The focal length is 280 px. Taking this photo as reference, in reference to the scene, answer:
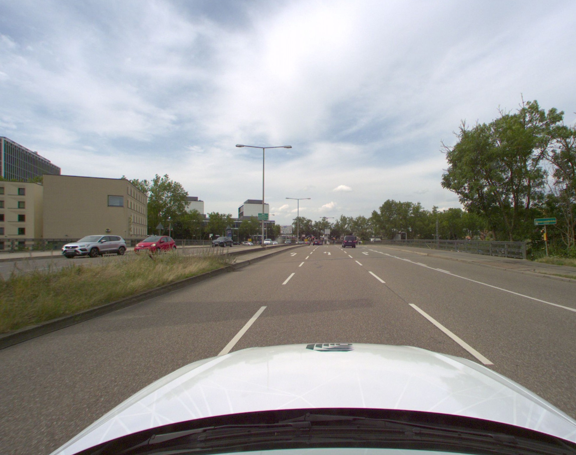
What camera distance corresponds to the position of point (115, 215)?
62.3 metres

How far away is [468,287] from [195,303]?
7.65 m

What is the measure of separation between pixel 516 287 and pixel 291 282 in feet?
23.3

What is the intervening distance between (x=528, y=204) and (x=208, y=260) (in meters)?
20.9

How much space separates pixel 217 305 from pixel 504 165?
18.4 m

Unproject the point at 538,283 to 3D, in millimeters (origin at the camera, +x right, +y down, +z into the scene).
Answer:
(8721, 1914, 8692)

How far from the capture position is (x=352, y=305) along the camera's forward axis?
6.23 metres

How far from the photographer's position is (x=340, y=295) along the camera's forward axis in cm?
731

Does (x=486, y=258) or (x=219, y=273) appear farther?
(x=486, y=258)

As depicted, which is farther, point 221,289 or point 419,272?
point 419,272

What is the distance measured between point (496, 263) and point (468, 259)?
83.3 inches

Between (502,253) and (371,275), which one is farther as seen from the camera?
(502,253)

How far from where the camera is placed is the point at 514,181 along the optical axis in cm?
1634

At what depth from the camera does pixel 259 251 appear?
2537cm

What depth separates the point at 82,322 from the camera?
5.82 meters

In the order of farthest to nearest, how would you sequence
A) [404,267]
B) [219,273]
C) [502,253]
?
[502,253], [404,267], [219,273]

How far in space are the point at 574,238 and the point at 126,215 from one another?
2725 inches

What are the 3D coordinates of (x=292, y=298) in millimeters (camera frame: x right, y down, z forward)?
(177, 1792, 7203)

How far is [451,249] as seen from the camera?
82.3 ft

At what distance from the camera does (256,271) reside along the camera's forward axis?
45.3ft

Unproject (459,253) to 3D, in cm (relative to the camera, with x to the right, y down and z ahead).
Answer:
(1386, 206, 2100)

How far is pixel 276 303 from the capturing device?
673cm

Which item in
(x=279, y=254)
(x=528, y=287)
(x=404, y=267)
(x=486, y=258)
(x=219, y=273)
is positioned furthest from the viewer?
(x=279, y=254)
